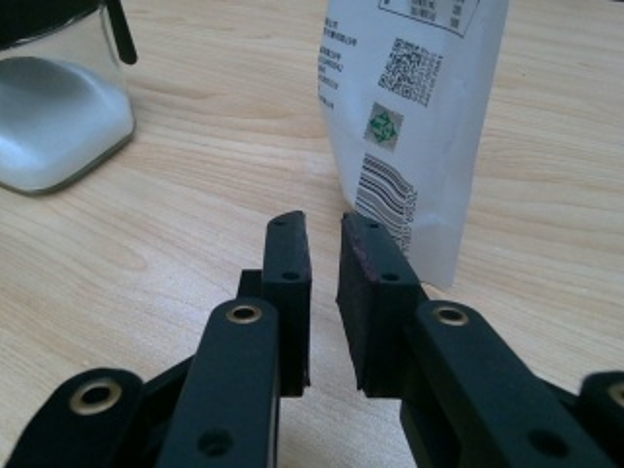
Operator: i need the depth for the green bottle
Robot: No green bottle in view, so I can't say.
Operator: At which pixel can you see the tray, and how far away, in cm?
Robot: I can't spot any tray.
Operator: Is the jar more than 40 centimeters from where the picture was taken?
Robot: no
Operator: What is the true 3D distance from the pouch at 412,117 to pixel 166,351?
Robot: I'd say 11 centimeters.
